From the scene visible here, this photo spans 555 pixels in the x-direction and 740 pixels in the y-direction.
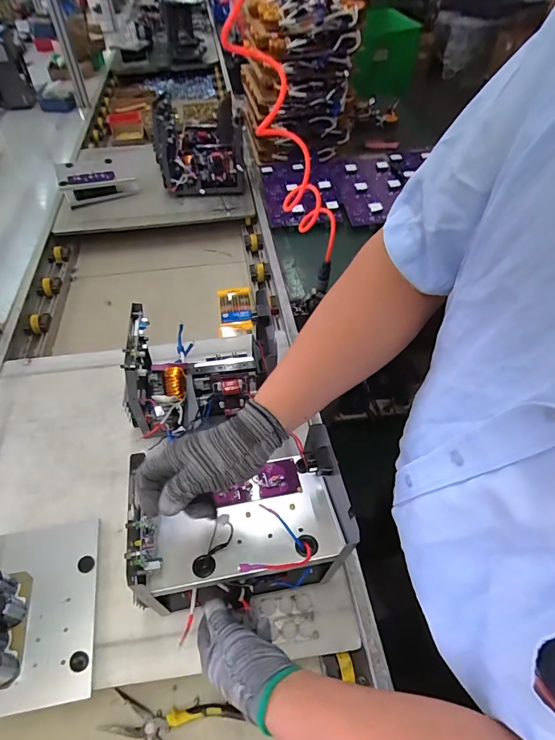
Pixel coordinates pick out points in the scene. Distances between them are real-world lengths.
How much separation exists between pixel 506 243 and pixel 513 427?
111mm

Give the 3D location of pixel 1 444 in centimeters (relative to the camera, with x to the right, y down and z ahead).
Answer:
(-49.8, 13.5, 68.5)

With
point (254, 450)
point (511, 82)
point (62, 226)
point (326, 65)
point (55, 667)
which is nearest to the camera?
point (511, 82)

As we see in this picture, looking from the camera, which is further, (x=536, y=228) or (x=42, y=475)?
(x=42, y=475)

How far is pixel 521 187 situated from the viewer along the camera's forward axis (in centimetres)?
24.3

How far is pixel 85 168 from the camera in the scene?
4.663 feet

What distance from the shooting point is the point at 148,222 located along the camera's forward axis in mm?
1203

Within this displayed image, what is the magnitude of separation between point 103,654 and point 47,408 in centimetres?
44.4

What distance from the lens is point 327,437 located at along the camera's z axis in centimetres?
49.4

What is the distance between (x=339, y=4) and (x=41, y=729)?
73.64 inches

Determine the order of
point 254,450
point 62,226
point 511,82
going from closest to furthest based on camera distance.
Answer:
point 511,82
point 254,450
point 62,226

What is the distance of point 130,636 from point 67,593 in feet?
0.357

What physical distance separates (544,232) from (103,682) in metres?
0.634

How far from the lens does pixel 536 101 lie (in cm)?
24.2

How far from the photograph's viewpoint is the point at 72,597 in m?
0.518

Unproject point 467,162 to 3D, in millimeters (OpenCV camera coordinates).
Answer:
(131, -143, 300)

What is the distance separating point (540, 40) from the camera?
0.269m

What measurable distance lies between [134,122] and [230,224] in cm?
110.4

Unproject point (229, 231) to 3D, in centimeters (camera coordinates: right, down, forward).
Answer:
(-15.1, -41.6, 125.7)

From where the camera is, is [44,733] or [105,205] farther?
[105,205]

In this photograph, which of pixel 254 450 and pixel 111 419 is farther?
pixel 111 419

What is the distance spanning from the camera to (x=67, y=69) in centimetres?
204.6

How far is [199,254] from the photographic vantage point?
4.017ft
